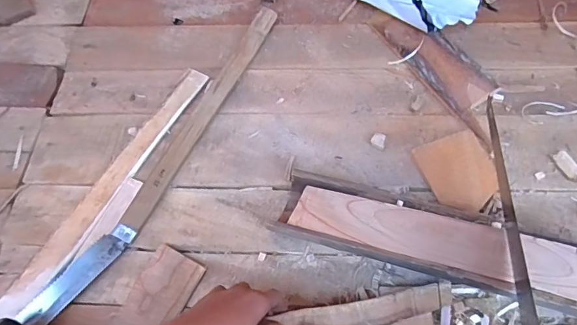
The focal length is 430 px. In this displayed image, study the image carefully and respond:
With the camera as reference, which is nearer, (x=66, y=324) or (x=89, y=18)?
(x=66, y=324)

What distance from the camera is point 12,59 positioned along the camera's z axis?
81.9 cm

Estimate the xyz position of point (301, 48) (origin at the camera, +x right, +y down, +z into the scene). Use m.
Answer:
(0.023, -0.193, 0.729)

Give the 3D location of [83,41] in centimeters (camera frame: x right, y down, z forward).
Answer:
(-35.7, -21.4, 80.2)

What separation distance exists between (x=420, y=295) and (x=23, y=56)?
777mm

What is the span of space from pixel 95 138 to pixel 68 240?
16.5 cm

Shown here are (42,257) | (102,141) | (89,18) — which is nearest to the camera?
(42,257)

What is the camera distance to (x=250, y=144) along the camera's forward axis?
26.34 inches

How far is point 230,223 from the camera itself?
624 mm

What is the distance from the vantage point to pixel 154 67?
2.493ft

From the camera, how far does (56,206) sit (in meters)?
0.68

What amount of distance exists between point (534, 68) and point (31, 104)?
81.7 cm

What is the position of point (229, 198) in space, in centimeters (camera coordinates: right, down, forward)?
(-8.3, 5.2, 64.0)

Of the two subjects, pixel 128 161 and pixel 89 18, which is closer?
pixel 128 161

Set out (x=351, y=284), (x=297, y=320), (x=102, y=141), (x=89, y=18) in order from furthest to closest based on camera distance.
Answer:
(x=89, y=18), (x=102, y=141), (x=351, y=284), (x=297, y=320)

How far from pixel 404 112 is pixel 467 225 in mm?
213

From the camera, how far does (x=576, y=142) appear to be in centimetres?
58.0

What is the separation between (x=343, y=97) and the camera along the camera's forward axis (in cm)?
68.2

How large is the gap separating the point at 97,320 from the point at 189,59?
0.42 meters

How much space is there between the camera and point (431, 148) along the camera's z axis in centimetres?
60.1

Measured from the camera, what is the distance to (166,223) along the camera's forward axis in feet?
2.08

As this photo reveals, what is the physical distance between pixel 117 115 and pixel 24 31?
10.94 inches

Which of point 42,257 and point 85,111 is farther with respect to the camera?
point 85,111
